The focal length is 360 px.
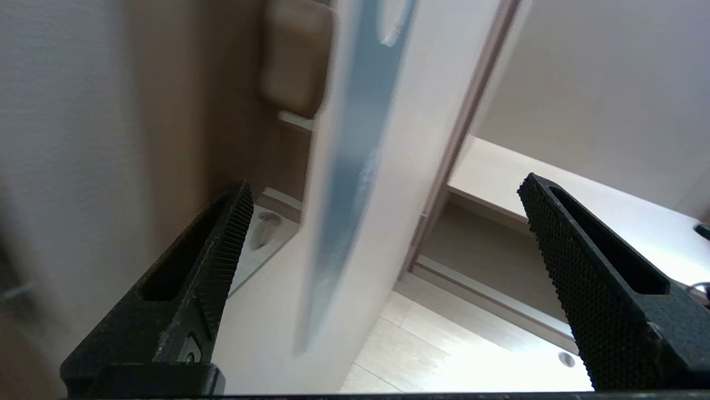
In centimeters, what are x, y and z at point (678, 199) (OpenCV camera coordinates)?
(109.6, -1.4, 122.6)

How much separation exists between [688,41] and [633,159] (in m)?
0.371

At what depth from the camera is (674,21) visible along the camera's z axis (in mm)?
1056

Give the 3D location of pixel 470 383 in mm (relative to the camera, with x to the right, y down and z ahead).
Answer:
(323, 511, 1025)

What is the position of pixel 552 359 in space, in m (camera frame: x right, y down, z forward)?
(0.620, 0.493, 1.138)

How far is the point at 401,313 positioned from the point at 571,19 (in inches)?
43.29

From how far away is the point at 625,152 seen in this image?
48.80 inches

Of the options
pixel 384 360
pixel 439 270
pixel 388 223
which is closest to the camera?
pixel 388 223

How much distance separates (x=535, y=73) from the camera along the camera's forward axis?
127.0 cm

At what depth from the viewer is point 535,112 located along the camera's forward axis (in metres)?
1.320

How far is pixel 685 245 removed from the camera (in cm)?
109.1

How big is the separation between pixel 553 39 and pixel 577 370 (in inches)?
42.34

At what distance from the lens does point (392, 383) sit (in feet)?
3.215

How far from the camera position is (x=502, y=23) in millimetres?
846

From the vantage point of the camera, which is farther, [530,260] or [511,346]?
[530,260]

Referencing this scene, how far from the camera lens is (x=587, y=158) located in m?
1.301

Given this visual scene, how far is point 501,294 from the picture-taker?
123.8 centimetres

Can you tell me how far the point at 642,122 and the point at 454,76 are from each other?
3.052ft

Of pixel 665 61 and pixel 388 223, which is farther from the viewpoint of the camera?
pixel 665 61

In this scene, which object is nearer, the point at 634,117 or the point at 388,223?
the point at 388,223

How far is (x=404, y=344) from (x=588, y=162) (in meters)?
0.930

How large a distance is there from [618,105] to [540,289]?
0.677 metres

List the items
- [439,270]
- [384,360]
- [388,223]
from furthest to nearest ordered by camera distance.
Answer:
[439,270], [384,360], [388,223]
